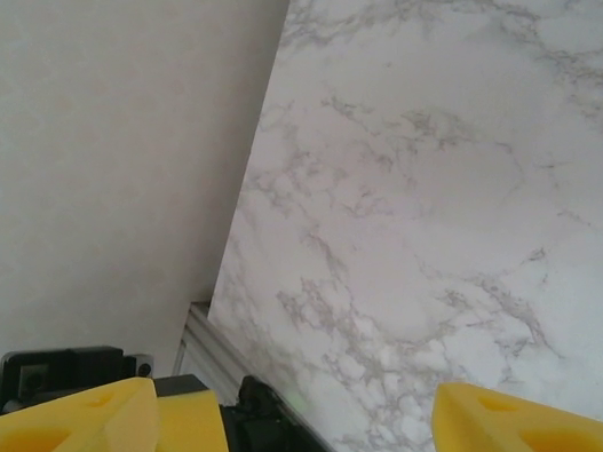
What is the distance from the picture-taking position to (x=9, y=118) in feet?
1.813

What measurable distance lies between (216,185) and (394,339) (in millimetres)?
428

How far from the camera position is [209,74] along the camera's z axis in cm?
70.2

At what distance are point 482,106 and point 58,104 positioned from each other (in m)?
0.514

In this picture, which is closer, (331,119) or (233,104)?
(331,119)

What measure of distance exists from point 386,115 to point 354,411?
324 millimetres

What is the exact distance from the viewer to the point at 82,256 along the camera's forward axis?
654mm

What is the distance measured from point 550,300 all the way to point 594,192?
0.086 metres

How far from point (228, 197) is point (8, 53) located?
37.0cm

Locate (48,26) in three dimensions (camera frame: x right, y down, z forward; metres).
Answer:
(-0.315, -0.248, 0.553)

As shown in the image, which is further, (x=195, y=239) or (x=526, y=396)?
(x=195, y=239)

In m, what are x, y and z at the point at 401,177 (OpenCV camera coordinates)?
(0.104, -0.050, 0.474)

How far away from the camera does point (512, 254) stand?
1.228 feet

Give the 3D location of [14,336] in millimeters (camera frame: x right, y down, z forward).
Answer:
(-405, 157, 624)

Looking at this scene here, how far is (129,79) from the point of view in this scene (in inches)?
24.80

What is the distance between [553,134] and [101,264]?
1.995ft

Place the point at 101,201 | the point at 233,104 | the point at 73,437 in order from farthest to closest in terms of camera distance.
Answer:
the point at 233,104 > the point at 101,201 > the point at 73,437

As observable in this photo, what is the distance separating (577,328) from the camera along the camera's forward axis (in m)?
0.330

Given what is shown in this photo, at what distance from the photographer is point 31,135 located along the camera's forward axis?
57.3 centimetres

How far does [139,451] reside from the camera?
8.3cm

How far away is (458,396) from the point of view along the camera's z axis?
0.082m

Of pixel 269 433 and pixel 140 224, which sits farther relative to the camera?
pixel 140 224

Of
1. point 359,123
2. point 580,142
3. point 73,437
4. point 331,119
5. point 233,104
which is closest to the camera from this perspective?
point 73,437
